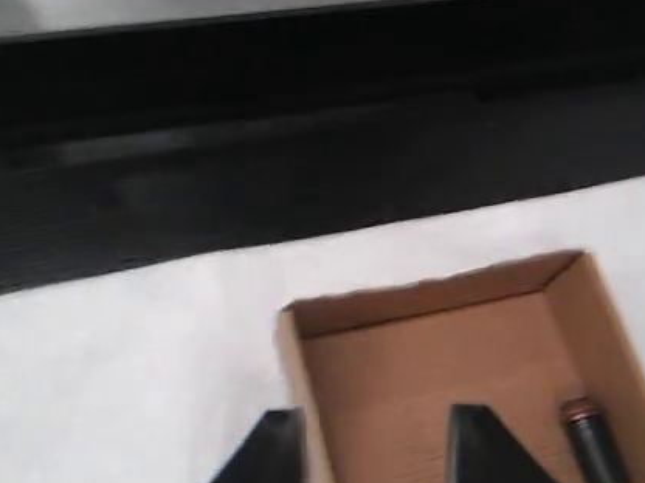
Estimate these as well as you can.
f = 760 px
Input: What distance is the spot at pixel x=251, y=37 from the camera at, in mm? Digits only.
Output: 432
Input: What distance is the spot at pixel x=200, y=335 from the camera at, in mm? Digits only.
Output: 364
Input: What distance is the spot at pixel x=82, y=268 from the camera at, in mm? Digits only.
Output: 371
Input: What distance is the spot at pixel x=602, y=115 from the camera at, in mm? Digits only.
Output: 445
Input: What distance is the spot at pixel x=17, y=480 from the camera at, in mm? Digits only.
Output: 332
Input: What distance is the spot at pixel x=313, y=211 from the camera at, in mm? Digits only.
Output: 397
